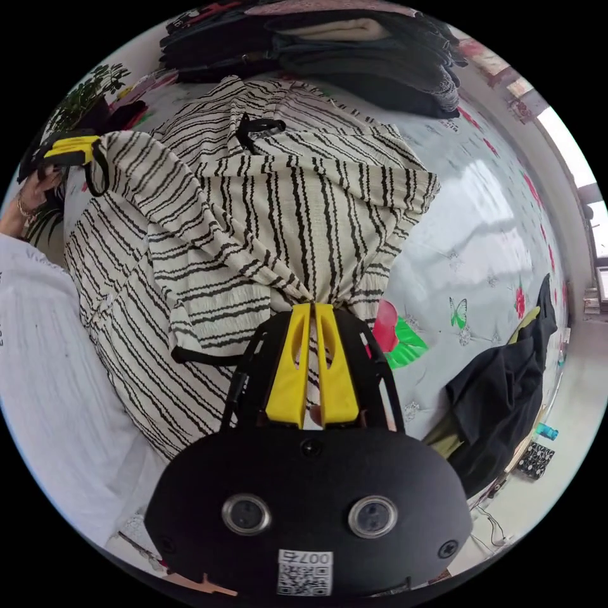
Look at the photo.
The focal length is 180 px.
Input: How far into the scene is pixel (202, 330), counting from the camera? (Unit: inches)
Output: 6.4 in
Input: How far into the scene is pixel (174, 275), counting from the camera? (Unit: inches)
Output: 6.4 in
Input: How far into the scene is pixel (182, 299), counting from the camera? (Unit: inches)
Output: 6.3 in
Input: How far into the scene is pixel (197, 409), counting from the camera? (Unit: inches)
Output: 6.5 in
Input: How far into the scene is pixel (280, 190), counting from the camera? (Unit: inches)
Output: 6.4 in
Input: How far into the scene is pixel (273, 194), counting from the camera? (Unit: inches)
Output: 6.4 in
